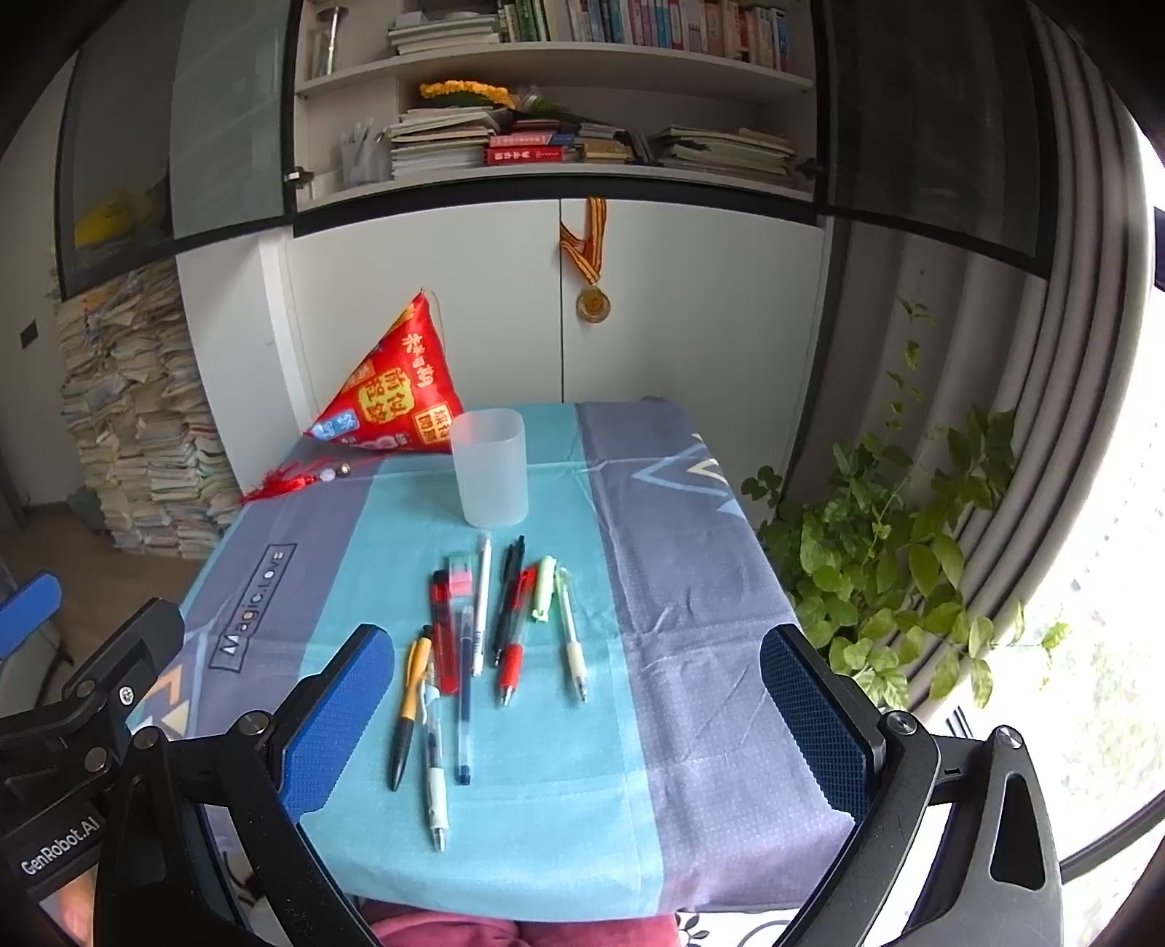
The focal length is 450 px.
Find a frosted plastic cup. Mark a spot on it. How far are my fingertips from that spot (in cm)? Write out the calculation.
Where the fingertips would meet: at (581, 621), depth ~ 12.9 cm
Frosted plastic cup: at (491, 455), depth ~ 38.3 cm
Forward = object depth - fingertip depth = 38.3 - 12.9 = 25.4 cm
Right of the fingertips ~ -7.6 cm
Down from the fingertips ~ -7.3 cm
Total distance = sqrt(forward**2 + right**2 + down**2) = sqrt(25.4**2 + (-7.6)**2 + (-7.3)**2) = 27.5 cm
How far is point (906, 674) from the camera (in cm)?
61.2
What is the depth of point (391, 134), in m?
0.57
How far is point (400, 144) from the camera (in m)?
0.59
